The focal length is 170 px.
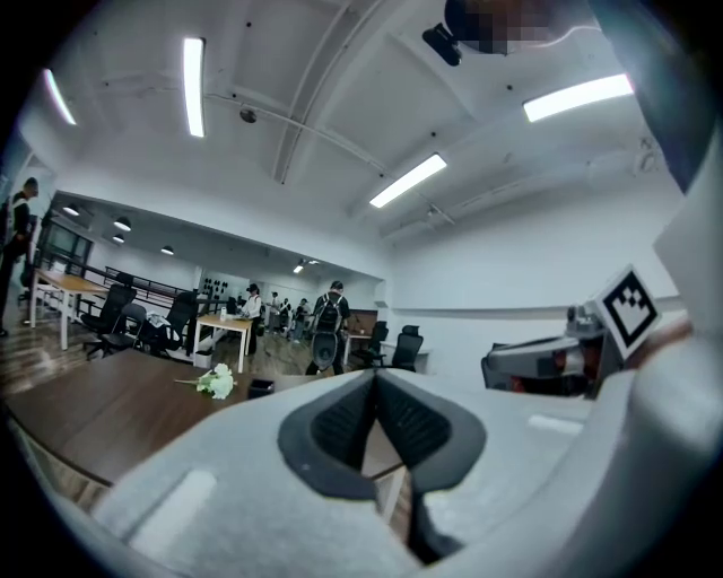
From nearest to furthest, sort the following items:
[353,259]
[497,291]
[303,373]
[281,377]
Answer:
[281,377]
[497,291]
[303,373]
[353,259]

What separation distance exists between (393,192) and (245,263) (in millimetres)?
4607

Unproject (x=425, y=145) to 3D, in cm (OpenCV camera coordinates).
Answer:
(74.0, -181.7, 176.3)

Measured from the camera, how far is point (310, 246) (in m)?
2.913

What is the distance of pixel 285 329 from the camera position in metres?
5.057

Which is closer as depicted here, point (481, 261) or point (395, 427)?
point (395, 427)

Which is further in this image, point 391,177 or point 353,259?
point 353,259

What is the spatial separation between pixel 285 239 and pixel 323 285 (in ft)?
8.984

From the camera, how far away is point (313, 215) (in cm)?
297.9

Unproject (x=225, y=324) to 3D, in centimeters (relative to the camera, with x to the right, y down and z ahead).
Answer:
(-201.8, 54.7, 198.6)

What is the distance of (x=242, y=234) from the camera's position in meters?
2.262

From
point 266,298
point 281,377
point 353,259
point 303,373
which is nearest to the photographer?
point 281,377

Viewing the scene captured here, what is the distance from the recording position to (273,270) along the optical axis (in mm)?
4850

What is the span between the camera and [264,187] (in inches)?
96.83

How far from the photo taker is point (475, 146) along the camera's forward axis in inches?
59.52

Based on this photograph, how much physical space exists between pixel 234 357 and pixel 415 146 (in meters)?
4.346

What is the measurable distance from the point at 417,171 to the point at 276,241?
2.320 m

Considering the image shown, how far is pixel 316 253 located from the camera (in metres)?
2.976

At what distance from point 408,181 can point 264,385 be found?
7.335 feet

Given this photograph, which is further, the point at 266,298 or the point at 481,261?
the point at 266,298

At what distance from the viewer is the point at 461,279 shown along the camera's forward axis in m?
2.516

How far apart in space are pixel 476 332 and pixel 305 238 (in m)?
3.178

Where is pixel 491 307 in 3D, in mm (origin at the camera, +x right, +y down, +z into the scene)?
(1725, 299, 2060)
